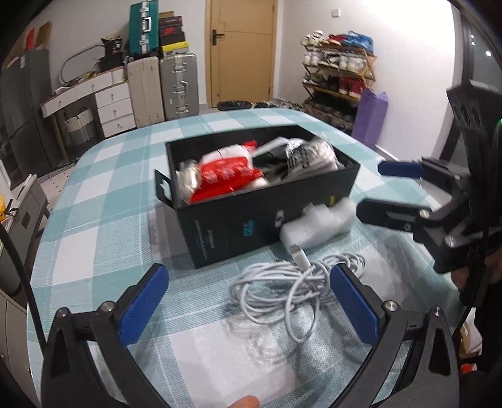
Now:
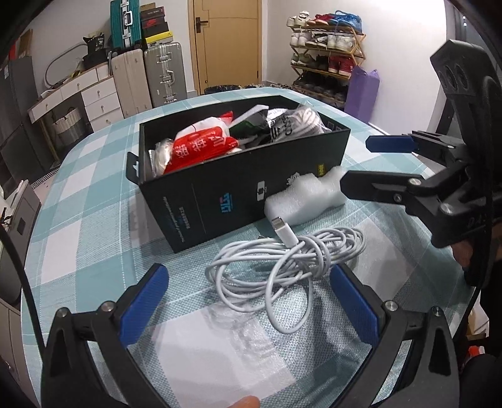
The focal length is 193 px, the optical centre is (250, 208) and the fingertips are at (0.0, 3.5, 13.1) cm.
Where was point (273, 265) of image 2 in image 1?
[288, 286]
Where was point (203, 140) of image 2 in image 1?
[232, 169]
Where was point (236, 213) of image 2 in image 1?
[255, 236]
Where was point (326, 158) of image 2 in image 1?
[337, 190]
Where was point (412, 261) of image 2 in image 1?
[407, 285]
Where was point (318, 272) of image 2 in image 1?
[325, 292]
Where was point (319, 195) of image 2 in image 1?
[330, 224]
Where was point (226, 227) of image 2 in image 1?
[245, 248]
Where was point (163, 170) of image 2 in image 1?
[191, 193]
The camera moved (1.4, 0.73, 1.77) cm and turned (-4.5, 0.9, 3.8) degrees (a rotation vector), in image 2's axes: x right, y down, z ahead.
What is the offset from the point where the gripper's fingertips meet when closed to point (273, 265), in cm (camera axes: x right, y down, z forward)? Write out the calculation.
Same point in image 1: (288, 286)
Lens distortion: too large to triangulate
Estimated depth: about 14.0 cm
Right of the camera: about 1.7 cm
Down from the camera: about 4.3 cm
Offset = (right, down, depth) - fingertips = (1.7, 4.3, 14.0) - (0.0, 3.5, 13.1) = (1.7, 0.8, 0.9) cm
Between the fingers? maybe
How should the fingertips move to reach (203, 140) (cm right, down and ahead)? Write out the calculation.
Same point in image 1: (232, 169)
Lens distortion: too large to triangulate
Estimated depth: about 12.7 cm
Right of the camera: about -3.3 cm
Down from the camera: about -4.8 cm
Offset = (right, down, depth) - fingertips = (-3.3, -4.8, 12.7) - (0.0, 3.5, 13.1) = (-3.3, -8.3, -0.4) cm
Between the fingers? no
